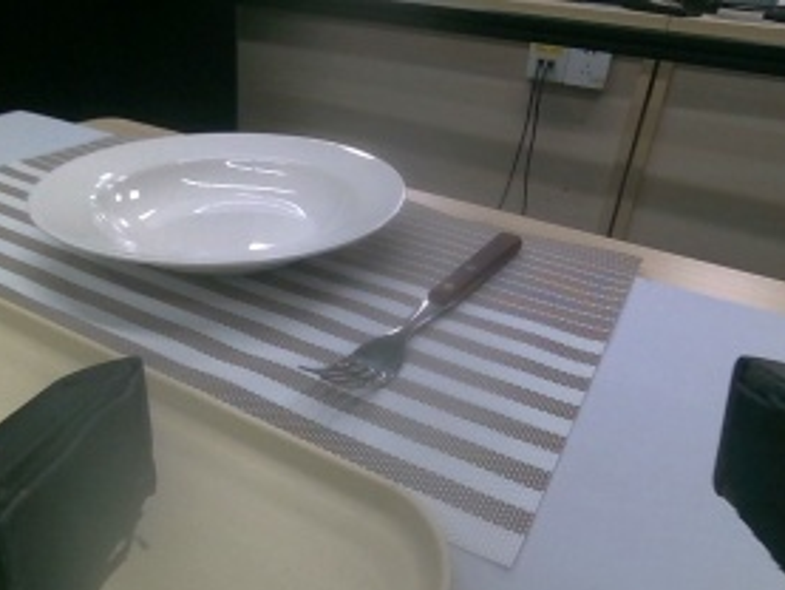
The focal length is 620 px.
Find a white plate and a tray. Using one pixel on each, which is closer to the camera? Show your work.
White plate: pixel (236, 202), depth ≈ 41.1 cm
Tray: pixel (284, 582), depth ≈ 17.8 cm
Compare the depths: 17.8 < 41.1
Closer to the camera: tray
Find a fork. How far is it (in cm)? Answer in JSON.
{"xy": [364, 370], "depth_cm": 27.2}
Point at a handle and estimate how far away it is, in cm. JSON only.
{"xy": [497, 251], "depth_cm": 36.5}
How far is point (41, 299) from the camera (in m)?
0.307
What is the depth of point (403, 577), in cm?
18.1
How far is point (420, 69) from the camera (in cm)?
141.4
